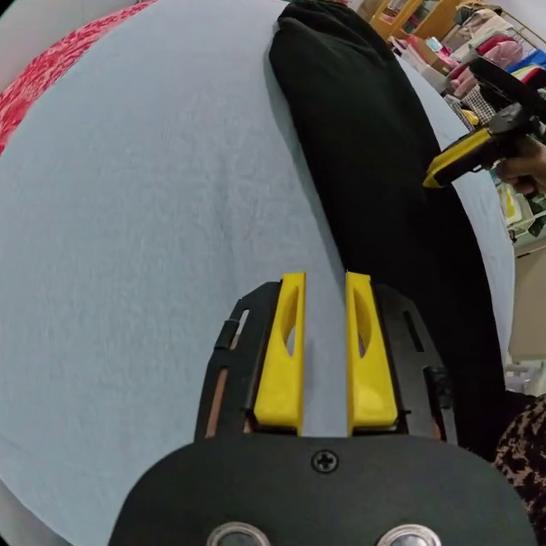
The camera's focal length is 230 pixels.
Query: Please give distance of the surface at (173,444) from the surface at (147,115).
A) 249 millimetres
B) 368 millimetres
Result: B
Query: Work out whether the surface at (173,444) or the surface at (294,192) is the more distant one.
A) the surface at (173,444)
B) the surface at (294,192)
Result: B
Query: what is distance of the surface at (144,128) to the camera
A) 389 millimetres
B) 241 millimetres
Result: B
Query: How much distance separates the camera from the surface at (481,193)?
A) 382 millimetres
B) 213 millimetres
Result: A
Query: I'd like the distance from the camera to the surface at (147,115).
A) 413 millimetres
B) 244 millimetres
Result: B
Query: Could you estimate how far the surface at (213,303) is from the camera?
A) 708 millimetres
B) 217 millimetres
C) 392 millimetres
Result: B
